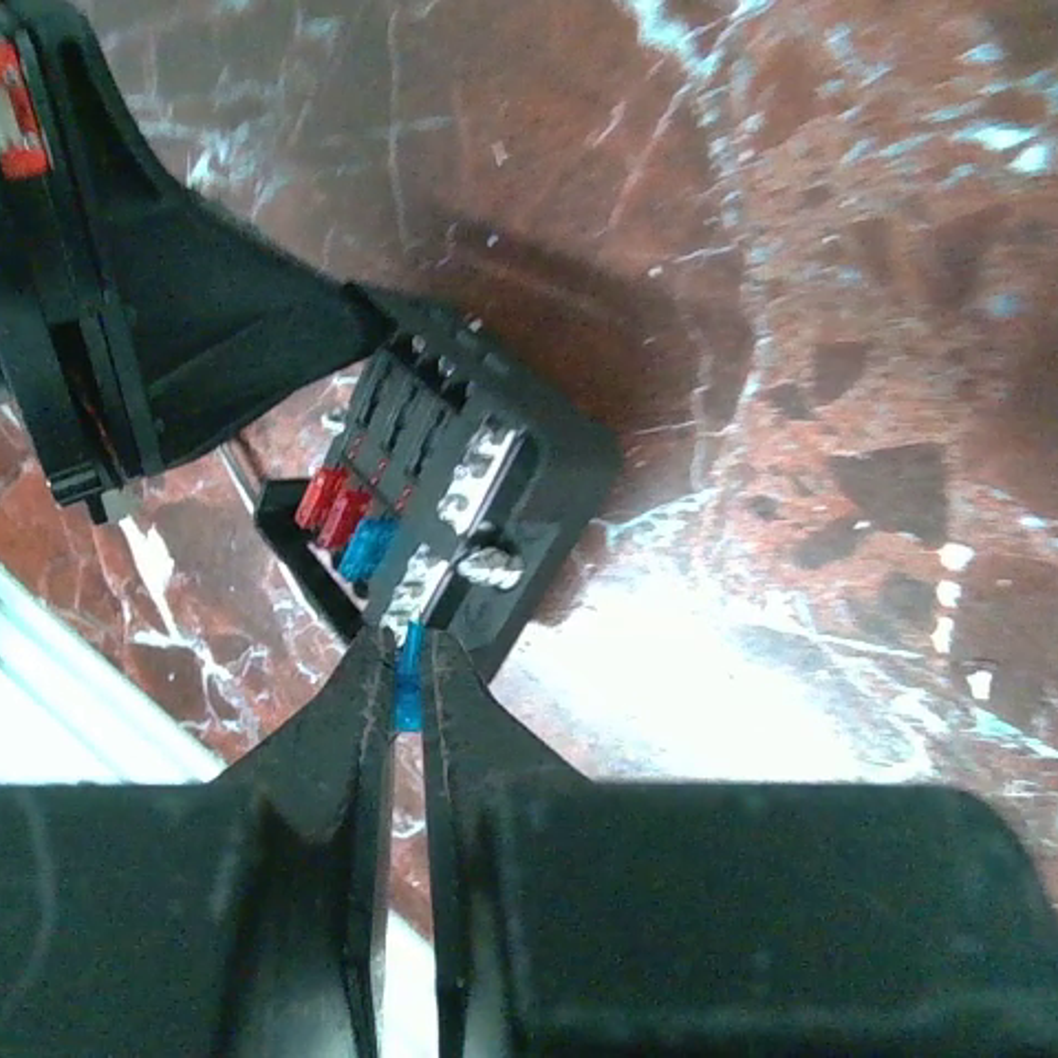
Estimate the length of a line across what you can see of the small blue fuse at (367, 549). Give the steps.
Real size ≈ 2.1 cm
Opposite edges: (350, 580), (385, 518)
Size in pixels = √((385 - 350)² + (580 - 518)²) = 71 px
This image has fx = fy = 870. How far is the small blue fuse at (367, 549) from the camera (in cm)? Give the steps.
Depth = focal length · real size / size in pixels = 870 · 2.1 / 71 = 25.7 cm
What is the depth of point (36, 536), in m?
0.39
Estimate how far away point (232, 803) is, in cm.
3.3
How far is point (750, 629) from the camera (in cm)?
23.5
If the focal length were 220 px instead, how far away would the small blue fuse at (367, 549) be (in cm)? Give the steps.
Depth = focal length · real size / size in pixels = 220 · 2.1 / 71 = 6.5 cm
